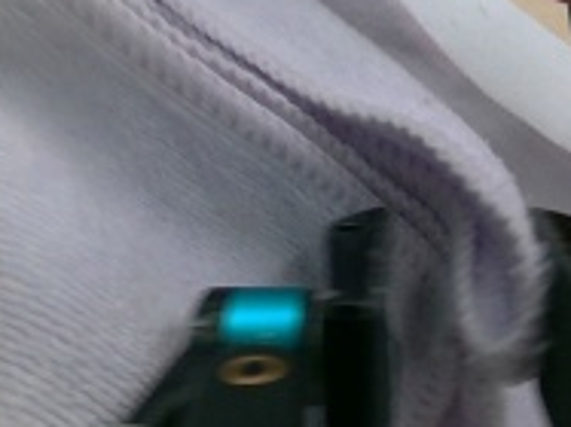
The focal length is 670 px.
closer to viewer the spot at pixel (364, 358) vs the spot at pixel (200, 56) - The spot at pixel (364, 358).
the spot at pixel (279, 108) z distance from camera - 4 inches.
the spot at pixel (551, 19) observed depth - 12 inches.
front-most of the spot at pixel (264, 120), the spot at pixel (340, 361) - The spot at pixel (340, 361).
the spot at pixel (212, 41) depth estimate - 5 inches.
